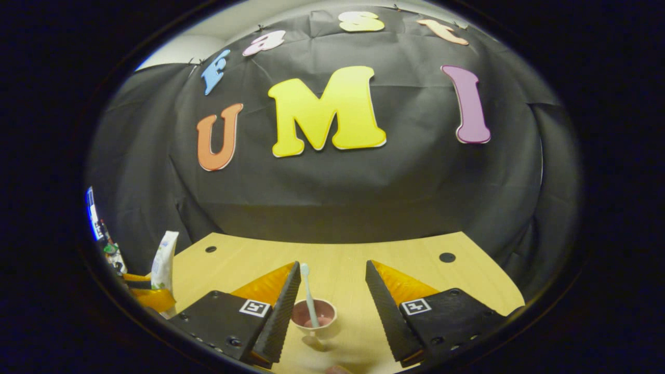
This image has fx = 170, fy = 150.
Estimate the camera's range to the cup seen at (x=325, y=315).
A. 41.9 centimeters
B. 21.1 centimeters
B
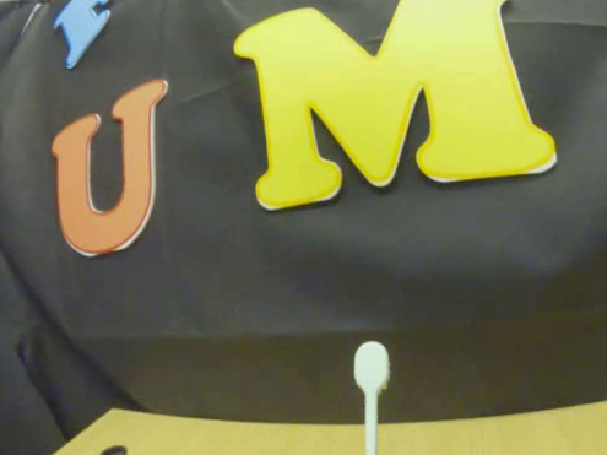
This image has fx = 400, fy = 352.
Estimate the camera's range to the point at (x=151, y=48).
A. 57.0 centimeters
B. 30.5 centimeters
A
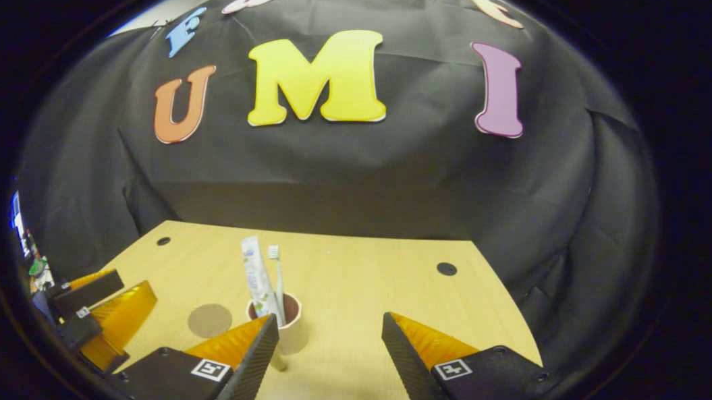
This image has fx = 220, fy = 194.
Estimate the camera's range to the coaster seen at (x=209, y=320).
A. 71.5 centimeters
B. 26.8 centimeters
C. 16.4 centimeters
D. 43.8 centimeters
B
